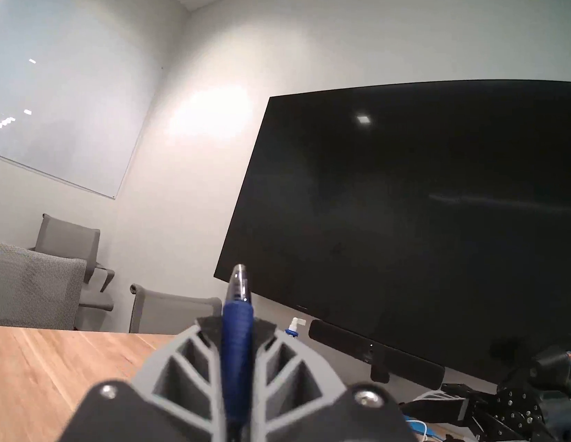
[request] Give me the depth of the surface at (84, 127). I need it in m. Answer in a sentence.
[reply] By my estimate, the surface at (84, 127) is 2.25 meters from the camera.
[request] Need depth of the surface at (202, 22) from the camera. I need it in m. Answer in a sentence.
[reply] From the viewpoint of this photo, the surface at (202, 22) is 2.60 meters away.
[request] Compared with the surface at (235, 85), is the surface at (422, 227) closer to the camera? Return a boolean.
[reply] true
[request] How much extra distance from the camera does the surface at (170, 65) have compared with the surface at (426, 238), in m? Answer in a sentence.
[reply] Behind the surface at (426, 238), at a greater camera distance, sits the surface at (170, 65), by 1.55 meters.
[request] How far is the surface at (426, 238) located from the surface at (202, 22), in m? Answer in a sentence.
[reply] distance from the surface at (426, 238) to the surface at (202, 22) is roughly 2.50 meters
